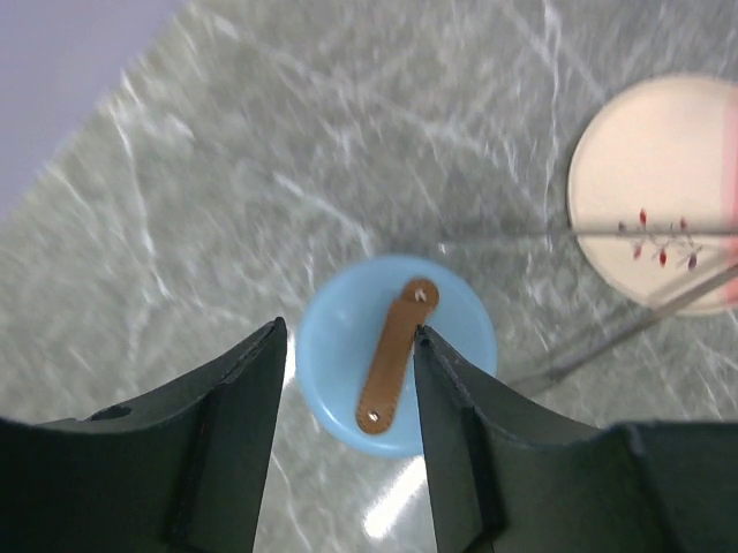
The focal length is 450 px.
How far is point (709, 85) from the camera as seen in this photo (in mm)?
394

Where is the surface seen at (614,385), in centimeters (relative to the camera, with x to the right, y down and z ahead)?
(21.8, 9.4, 39.6)

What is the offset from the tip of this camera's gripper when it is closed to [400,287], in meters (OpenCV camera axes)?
(0.023, -0.014, 0.084)

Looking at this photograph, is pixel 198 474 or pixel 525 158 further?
pixel 525 158

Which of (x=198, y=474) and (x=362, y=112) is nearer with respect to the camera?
(x=198, y=474)

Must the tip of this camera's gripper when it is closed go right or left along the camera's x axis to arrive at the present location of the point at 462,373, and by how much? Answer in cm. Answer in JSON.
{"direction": "right", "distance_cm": 2.7}

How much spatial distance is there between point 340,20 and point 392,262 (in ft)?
0.94

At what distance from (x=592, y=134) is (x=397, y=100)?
175 millimetres

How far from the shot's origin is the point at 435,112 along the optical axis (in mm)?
405

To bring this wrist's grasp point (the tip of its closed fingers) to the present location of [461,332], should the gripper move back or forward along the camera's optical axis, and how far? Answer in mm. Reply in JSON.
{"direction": "forward", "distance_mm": 84}

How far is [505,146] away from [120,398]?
407 millimetres

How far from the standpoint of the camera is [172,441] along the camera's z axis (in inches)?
2.57

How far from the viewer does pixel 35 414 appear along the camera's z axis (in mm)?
391

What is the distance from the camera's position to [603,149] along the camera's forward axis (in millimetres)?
396

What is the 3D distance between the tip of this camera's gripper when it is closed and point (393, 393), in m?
0.09

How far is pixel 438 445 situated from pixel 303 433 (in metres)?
0.32

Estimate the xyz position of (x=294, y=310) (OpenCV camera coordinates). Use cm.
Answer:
(-6.4, 2.7, 39.6)

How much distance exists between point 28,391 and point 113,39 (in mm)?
312

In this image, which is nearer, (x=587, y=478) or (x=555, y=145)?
(x=587, y=478)

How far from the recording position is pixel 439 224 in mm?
401

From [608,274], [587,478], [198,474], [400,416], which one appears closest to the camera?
[587,478]

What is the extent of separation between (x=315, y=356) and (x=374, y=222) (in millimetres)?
194

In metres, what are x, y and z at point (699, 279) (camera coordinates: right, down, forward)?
(0.292, 0.000, 0.392)

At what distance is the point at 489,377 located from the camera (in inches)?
3.87

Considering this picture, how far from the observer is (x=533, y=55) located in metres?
0.41

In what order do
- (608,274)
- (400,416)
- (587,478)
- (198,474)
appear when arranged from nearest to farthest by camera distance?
(587,478), (198,474), (400,416), (608,274)

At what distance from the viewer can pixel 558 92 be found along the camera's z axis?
1.333 feet
